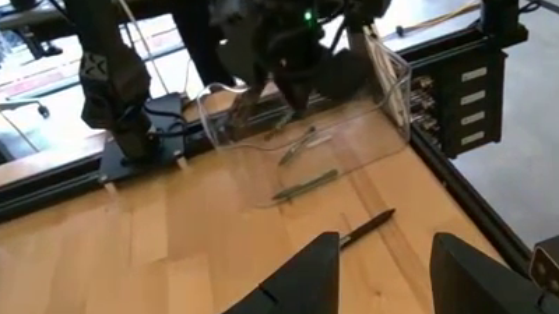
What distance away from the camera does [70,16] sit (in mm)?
578

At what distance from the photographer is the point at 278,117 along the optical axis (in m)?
0.712

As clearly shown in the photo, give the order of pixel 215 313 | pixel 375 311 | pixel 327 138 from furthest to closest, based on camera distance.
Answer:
pixel 327 138
pixel 215 313
pixel 375 311

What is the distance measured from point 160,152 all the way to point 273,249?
27.9 cm

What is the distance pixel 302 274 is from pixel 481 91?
734mm

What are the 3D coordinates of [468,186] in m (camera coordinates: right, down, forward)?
(0.219, 0.034, 0.498)

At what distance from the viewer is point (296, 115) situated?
70.9 centimetres

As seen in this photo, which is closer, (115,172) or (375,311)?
(375,311)

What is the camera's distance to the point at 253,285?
484 millimetres

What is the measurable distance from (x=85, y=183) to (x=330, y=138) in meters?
0.369

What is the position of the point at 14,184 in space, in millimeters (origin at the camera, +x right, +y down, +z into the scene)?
(-401, 44, 755)

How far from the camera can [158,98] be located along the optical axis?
81.6 centimetres

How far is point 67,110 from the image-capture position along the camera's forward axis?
8.903 feet

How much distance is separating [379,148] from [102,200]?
1.321ft

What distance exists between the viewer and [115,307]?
517 millimetres

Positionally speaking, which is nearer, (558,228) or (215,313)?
(215,313)

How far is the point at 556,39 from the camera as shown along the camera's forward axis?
2.110m

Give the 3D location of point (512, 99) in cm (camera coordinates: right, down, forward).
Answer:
(99.4, -24.8, 182.2)

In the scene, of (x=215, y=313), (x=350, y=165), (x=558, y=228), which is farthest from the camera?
(x=558, y=228)

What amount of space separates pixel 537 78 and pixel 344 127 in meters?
1.650

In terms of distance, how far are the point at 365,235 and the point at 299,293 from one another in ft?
1.430

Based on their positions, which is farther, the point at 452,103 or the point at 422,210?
the point at 452,103

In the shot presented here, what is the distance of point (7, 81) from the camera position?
121.99 inches
